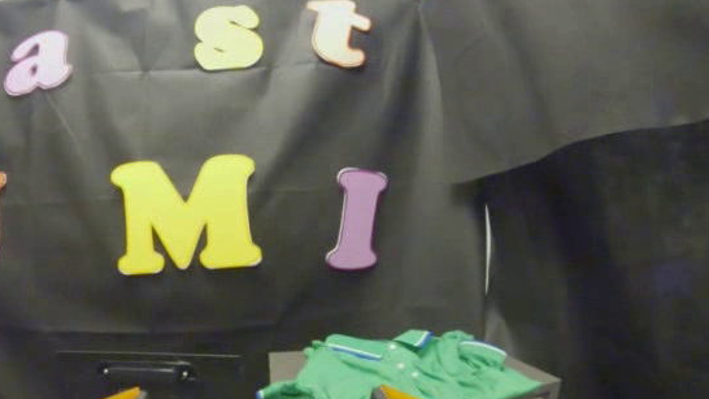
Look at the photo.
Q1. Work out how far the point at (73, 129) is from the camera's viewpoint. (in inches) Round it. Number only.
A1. 35

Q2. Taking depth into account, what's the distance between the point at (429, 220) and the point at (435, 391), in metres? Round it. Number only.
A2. 0.73

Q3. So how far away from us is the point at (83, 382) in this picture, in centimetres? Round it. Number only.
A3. 58

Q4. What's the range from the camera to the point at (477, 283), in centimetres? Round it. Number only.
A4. 113

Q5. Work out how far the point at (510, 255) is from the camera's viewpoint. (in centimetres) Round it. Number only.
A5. 105

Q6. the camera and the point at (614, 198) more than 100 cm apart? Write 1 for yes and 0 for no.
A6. 0

